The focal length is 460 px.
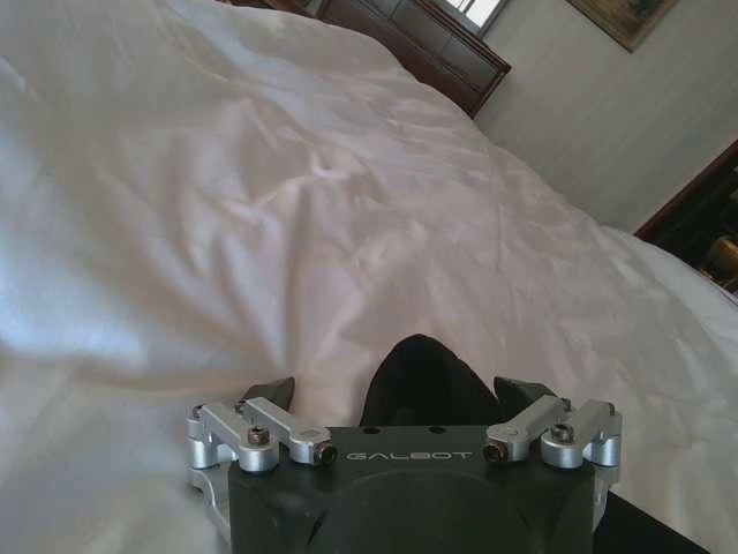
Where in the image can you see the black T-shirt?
(424,375)

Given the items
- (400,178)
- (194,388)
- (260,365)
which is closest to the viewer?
(194,388)

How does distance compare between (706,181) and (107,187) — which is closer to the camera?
(107,187)

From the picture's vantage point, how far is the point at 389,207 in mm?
401

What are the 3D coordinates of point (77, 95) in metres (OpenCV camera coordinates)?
(-0.150, -0.096, 0.231)

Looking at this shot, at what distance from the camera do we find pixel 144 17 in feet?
1.14

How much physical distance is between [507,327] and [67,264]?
0.949 feet

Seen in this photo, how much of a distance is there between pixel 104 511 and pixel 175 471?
22 mm

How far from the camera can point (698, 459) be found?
1.370ft

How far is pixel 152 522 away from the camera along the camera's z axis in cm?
12.3

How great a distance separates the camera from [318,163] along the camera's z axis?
40.0cm

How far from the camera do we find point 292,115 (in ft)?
1.66

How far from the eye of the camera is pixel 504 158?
1206mm

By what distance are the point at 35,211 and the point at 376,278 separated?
0.18 meters

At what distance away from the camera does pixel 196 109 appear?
0.32 metres

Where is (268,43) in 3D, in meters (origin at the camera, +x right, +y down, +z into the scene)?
(-0.129, -0.298, 0.562)

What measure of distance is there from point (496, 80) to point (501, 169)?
6.586 ft
